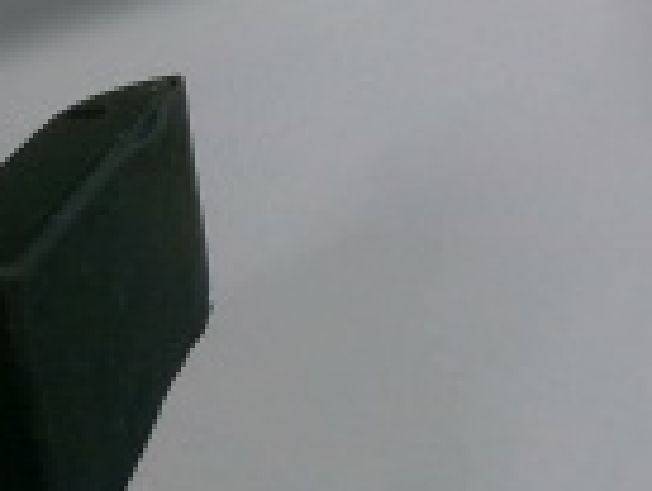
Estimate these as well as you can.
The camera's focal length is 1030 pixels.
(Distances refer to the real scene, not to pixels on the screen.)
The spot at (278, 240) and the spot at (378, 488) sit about 0.05 m from each other.
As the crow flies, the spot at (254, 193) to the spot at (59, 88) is 0.04 m.
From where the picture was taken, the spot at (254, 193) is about 0.20 m away.
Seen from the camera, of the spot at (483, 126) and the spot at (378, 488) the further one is the spot at (483, 126).
